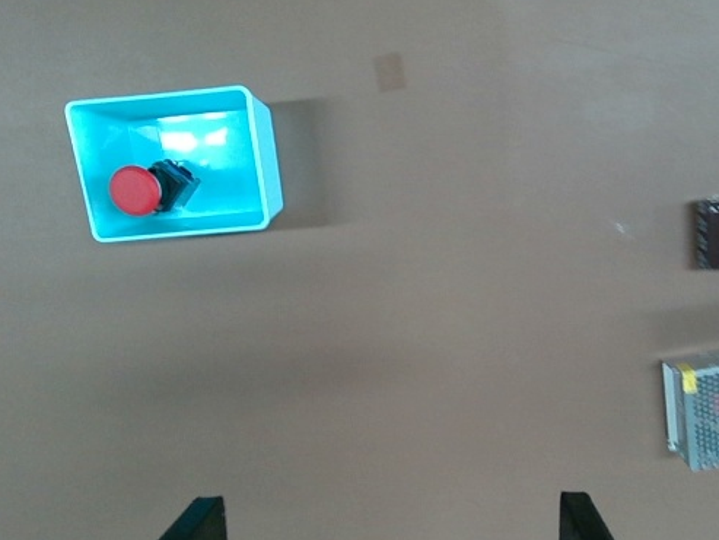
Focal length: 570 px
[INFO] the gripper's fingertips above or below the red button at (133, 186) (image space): Below
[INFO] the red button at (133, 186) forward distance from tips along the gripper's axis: 27.6 cm
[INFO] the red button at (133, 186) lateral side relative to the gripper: Left
